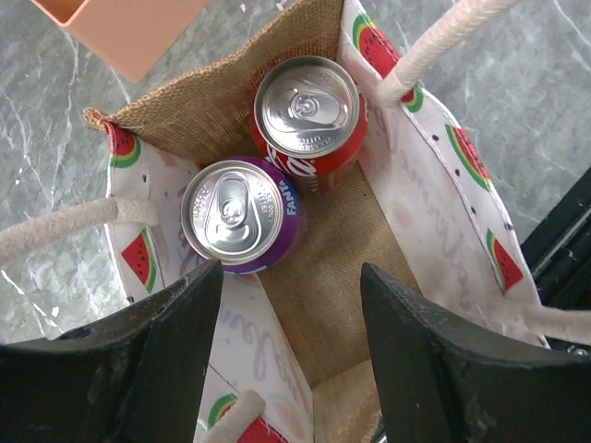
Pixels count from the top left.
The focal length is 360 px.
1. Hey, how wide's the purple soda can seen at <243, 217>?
Side to side, the width of the purple soda can seen at <243, 217> is about 62 millimetres.
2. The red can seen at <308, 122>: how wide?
A grasp on the red can seen at <308, 122> requires a jaw opening of about 65 millimetres.
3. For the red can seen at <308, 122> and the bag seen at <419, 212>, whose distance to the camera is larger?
Out of the red can seen at <308, 122> and the bag seen at <419, 212>, the one further from the camera is the bag.
